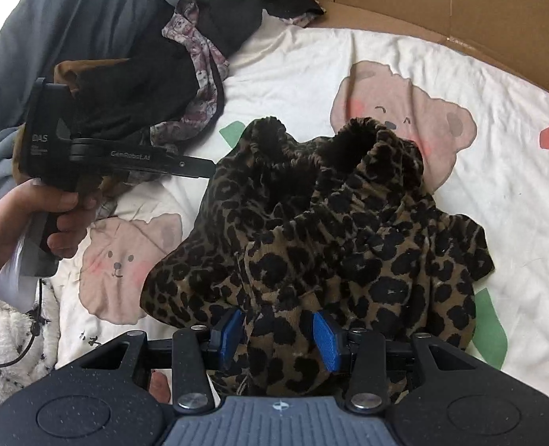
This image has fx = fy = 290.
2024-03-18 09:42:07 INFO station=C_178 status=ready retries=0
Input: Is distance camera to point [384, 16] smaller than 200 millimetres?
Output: No
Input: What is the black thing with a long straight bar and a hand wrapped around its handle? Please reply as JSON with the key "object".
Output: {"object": "clamp"}
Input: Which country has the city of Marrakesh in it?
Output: Marrakesh is in Morocco.
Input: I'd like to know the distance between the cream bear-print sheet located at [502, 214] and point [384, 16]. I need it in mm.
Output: 464
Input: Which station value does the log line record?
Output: C_178
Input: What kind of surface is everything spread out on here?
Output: It is all lying on a pale sheet printed with pinkish-brown bear faces and green shapes.
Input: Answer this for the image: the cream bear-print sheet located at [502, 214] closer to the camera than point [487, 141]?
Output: Yes
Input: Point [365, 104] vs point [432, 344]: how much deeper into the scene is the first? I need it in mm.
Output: 273
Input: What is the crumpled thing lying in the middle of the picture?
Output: It is a piece of leopard-print clothing or fabric in brown and black.
